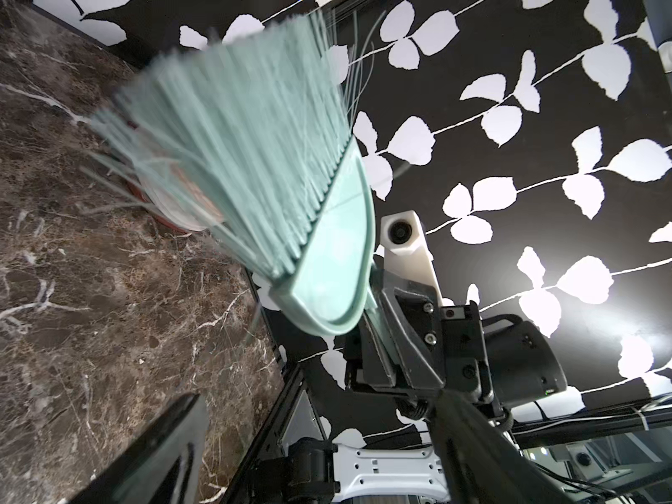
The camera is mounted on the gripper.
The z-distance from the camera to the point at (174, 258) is 47.0 centimetres.
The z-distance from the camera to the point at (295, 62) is 10.3 centimetres.
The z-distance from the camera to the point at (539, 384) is 23.2 centimetres.
